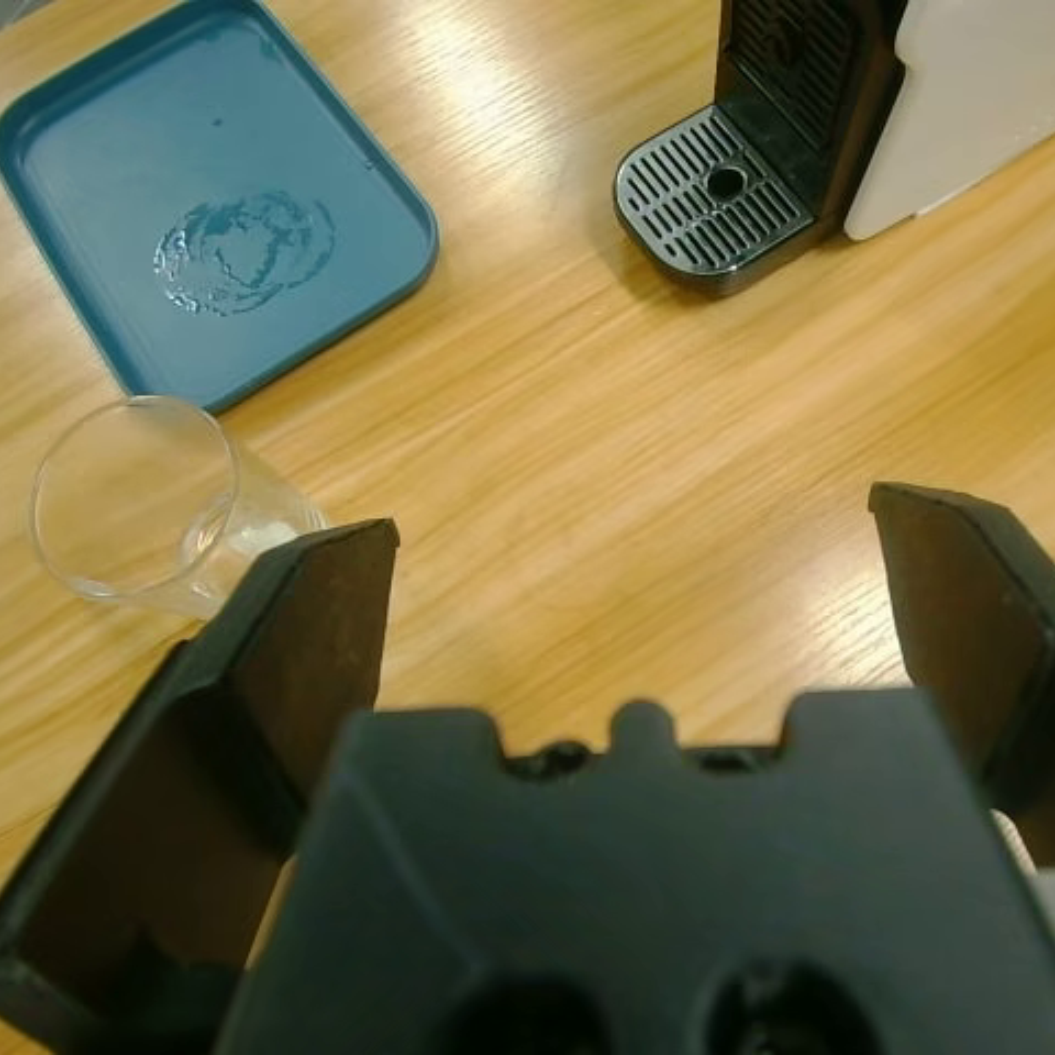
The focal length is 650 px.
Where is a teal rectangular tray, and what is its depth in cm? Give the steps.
Pixel: (216, 190)
Edges: (63, 289), (352, 112)
Apparent size = sqrt((352 - 63)^2 + (289 - 112)^2) = 339 px
Real size ≈ 17.2 cm
Distance from the camera = focal length * real size / apparent size = 650 * 17.2 / 339 = 33.0 cm
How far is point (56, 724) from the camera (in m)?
0.281
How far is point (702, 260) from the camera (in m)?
0.308
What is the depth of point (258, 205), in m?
0.339
